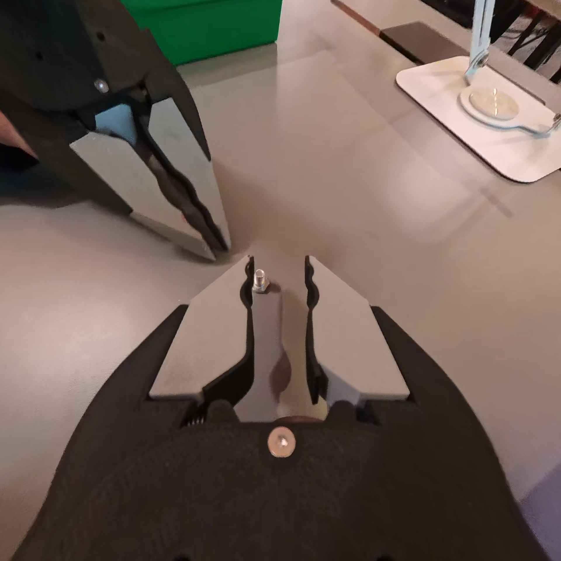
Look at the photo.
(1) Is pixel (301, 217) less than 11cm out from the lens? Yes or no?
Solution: no
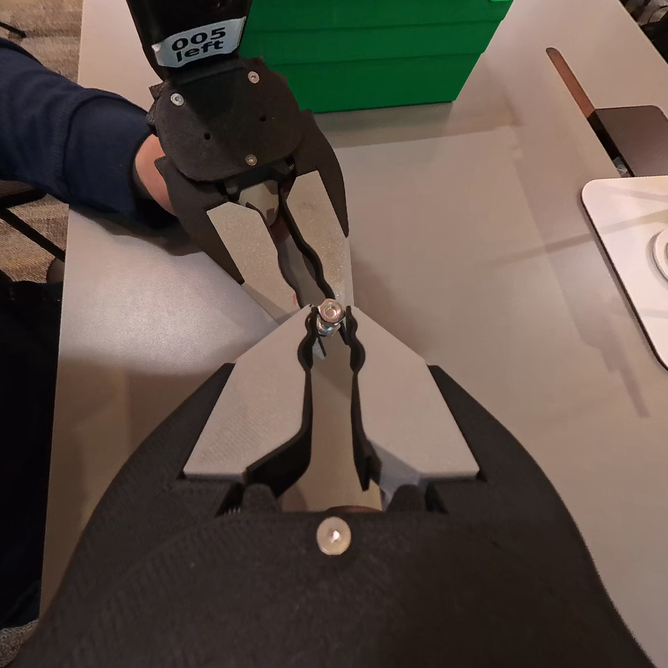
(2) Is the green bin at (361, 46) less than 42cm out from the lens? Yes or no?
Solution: yes
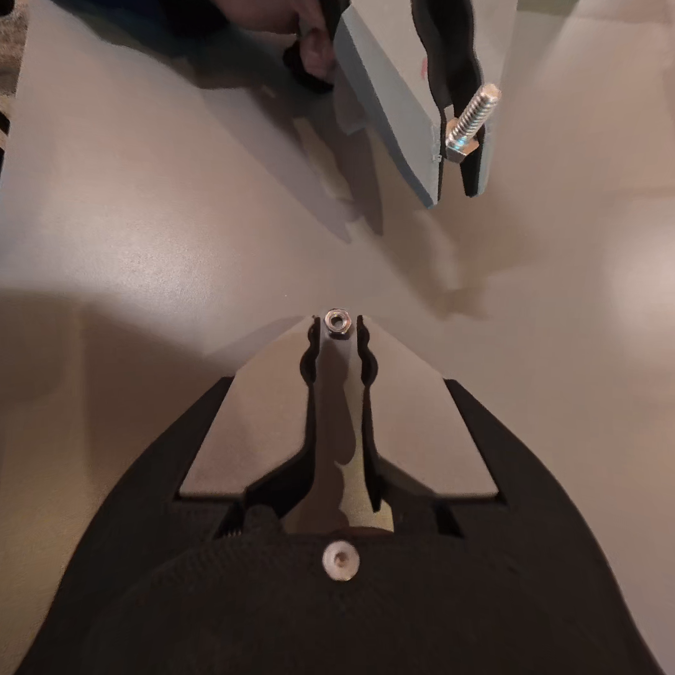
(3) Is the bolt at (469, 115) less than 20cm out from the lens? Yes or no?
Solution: yes
